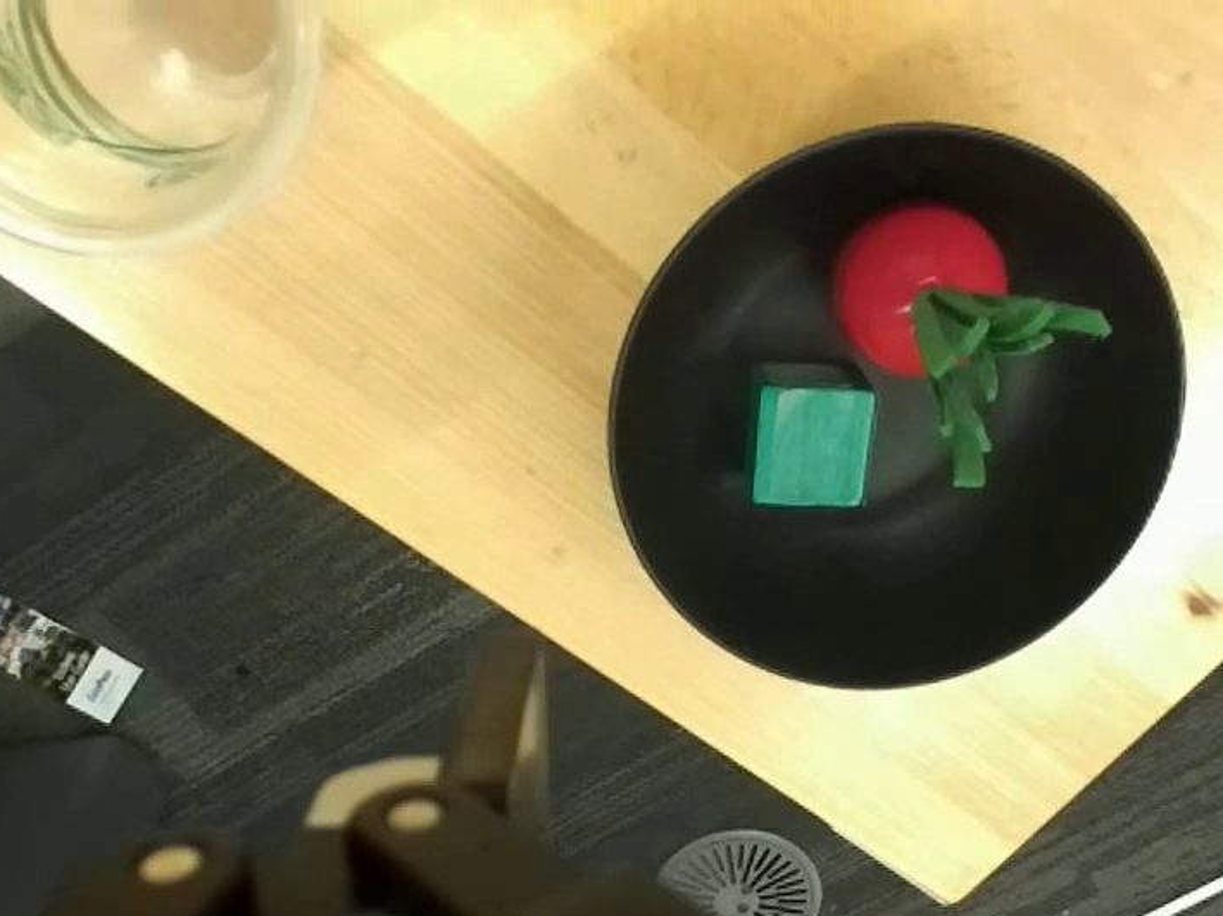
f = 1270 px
Claim one says the green block at (816,420) is the smaller object; claim two says the black bowl at (885,592) is the smaller object. Which is wrong, claim two or claim one? -> Claim two.
When carrying the black bowl at (885,592) past obstacles, does the arm need less clearance than with the green block at (816,420)? -> No.
If the robot turns its camera a little to the left, does the green block at (816,420) move toward the middle of the view? -> No.
